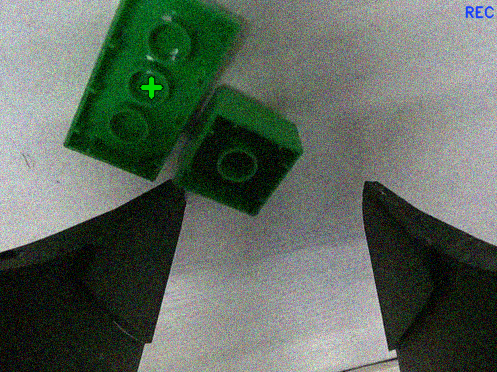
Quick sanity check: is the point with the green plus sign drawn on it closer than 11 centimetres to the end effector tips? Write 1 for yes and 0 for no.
1
